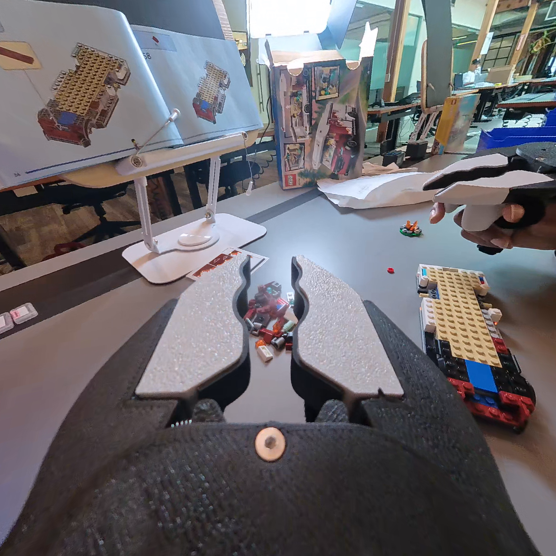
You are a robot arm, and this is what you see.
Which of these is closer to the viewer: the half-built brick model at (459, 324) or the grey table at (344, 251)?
The half-built brick model.

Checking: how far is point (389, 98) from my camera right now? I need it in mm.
About 4577 millimetres.

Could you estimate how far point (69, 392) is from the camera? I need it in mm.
About 222 millimetres.

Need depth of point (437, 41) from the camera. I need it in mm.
About 938 millimetres.

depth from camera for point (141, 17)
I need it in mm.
About 277 millimetres.

